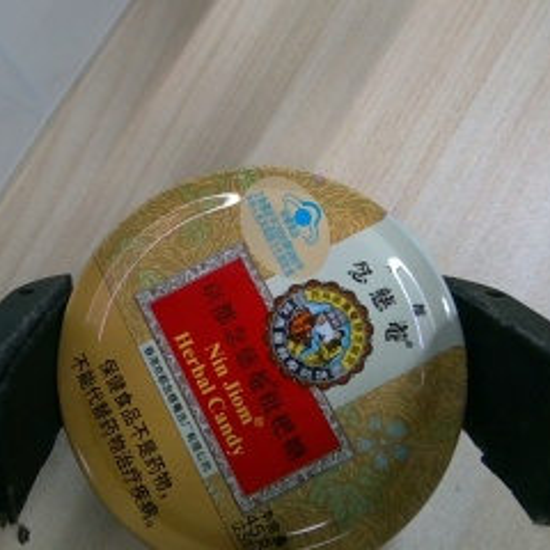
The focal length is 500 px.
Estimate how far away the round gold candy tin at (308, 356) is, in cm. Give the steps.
True size ≈ 6.4 cm
Edges: (60, 360), (463, 355)
Apparent size = √((463 - 60)² + (360 - 355)²) = 403 px
Depth = focal length · true size / apparent size = 500 · 6.4 / 403 = 7.9 cm
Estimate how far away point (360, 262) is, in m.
0.078
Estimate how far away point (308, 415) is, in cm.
7.6
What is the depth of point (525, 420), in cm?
7.2
